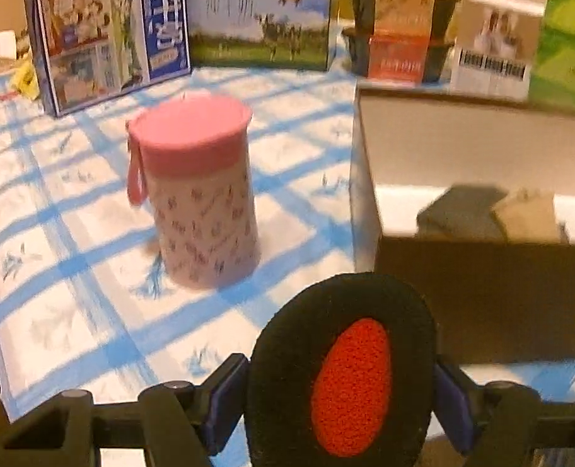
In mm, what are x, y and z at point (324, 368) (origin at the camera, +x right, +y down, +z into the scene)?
(11, 42, 141)

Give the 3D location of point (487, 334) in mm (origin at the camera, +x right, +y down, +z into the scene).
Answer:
(132, 67, 289)

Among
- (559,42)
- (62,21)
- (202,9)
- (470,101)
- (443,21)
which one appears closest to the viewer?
(470,101)

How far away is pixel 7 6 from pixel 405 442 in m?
1.524

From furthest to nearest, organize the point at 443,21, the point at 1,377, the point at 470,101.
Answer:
the point at 443,21
the point at 470,101
the point at 1,377

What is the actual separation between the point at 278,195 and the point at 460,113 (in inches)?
8.15

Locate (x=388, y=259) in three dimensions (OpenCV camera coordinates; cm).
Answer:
(5.6, 1.4, 25.7)

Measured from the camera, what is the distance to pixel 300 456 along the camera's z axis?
13.0cm

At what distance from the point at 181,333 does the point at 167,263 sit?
0.223ft

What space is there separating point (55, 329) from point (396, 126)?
371mm

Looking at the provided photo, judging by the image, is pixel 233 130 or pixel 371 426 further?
pixel 233 130

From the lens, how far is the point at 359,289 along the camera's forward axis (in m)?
0.155

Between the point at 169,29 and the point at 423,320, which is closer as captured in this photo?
the point at 423,320

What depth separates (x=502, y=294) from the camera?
0.265m

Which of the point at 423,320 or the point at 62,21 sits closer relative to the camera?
the point at 423,320

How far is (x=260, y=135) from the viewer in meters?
0.617

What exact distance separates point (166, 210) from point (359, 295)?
0.749 ft

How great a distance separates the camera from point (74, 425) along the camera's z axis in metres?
0.081

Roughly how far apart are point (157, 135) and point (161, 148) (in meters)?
0.018

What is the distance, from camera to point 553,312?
0.273 m

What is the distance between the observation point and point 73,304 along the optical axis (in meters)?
0.370

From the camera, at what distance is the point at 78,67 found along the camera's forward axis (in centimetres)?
68.8

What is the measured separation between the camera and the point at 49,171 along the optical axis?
0.555 m
